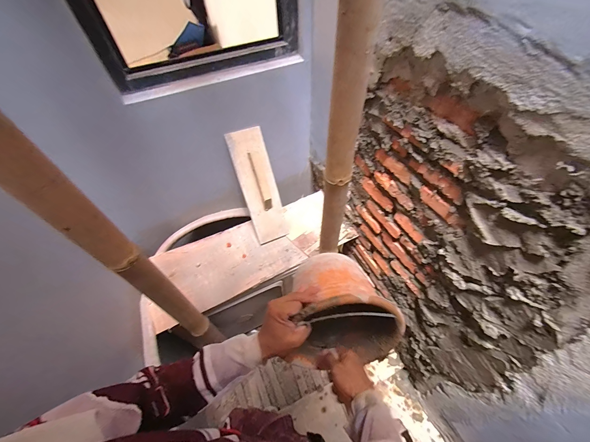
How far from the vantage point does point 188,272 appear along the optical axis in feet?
3.468

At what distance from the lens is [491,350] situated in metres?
0.674

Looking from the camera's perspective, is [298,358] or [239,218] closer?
[298,358]

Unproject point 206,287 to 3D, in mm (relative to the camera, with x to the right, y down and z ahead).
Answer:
(-360, 271, 1022)

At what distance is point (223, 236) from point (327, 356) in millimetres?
800

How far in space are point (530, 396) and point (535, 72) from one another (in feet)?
2.320

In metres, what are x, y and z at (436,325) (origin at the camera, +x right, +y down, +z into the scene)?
(0.483, 0.357, 0.863)

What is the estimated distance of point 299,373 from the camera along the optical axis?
125.4 cm

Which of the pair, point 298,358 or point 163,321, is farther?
point 163,321

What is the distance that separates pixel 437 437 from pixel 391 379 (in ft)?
0.828

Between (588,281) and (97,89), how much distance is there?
1.133 meters

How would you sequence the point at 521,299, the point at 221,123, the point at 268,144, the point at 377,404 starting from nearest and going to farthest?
the point at 377,404 → the point at 521,299 → the point at 221,123 → the point at 268,144

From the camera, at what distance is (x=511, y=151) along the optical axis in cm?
47.5

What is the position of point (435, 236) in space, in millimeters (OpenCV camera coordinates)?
(411, 44, 738)

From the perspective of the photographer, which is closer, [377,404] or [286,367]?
[377,404]

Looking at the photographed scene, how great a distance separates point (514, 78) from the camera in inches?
16.39

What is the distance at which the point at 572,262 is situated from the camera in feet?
1.461

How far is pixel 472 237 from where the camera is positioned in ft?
2.011

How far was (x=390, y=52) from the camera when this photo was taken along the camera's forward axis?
2.044 ft

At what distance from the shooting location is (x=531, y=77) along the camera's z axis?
1.299ft

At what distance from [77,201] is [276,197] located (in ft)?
2.488

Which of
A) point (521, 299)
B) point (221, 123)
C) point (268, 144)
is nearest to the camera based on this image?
point (521, 299)

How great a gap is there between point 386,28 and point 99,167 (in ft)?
3.342
